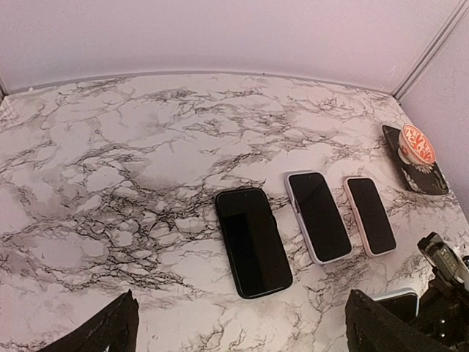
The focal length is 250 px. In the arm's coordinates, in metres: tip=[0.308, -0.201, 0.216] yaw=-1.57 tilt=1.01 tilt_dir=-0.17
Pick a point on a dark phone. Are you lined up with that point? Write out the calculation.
Dark phone: pixel (370, 208)
Spot straight below the gripper: (198, 315)
Gap right in the image: about 0.289 m
Gap up in the image: about 0.161 m
Image right, in the arm's axes = (cos(yaw), sin(yaw)) = (cos(-1.57), sin(-1.57)) = (0.001, -1.000)
Image up, in the arm's axes = (-sin(yaw), cos(yaw)) = (1.000, 0.001)
Move = gap right * image right + gap up * image up = 0.289 * (0.001, -1.000) + 0.161 * (1.000, 0.001) = (0.161, -0.289) m
New position = tip + move = (0.308, -0.201) + (0.161, -0.289) = (0.469, -0.490) m
Length of the move = sqrt(0.161^2 + (-0.289)^2) = 0.331 m
Lined up (within 0.02 m)? 0.331 >= 0.02, so no
